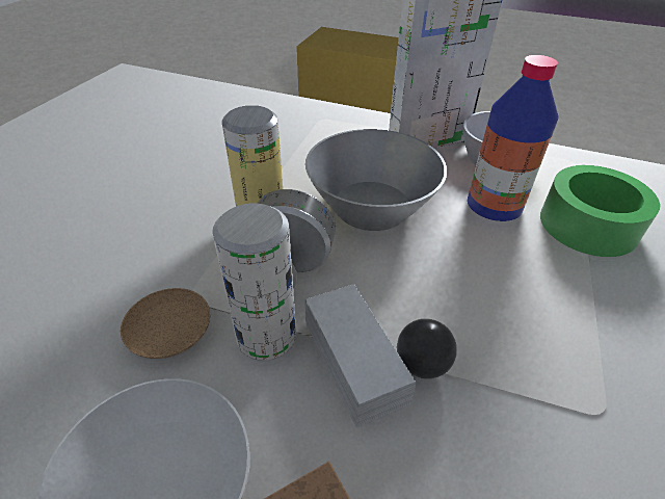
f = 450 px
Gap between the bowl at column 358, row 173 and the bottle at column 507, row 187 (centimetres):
4.0 cm
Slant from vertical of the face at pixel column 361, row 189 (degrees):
90°
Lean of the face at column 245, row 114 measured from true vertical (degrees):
90°
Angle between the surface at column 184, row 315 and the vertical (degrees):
90°
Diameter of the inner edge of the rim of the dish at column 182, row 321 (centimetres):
7.5 cm
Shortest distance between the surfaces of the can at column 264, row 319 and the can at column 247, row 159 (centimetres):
10.7 cm
